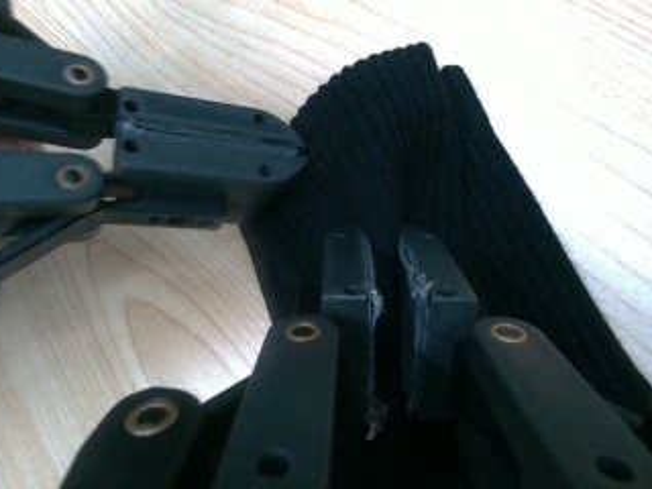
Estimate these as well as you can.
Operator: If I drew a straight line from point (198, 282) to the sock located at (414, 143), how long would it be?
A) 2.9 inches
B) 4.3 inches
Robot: A)
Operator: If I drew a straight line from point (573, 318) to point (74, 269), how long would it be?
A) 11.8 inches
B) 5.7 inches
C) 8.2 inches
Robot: B)
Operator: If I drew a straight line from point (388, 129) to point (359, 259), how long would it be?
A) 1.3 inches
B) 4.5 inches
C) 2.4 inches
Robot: A)
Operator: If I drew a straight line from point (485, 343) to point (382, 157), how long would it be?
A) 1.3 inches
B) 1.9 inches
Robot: B)
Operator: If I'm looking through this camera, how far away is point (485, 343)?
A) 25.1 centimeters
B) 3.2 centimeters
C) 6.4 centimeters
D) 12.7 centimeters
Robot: C)
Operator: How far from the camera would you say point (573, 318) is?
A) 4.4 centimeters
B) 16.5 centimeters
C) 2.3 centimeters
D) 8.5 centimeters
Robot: D)
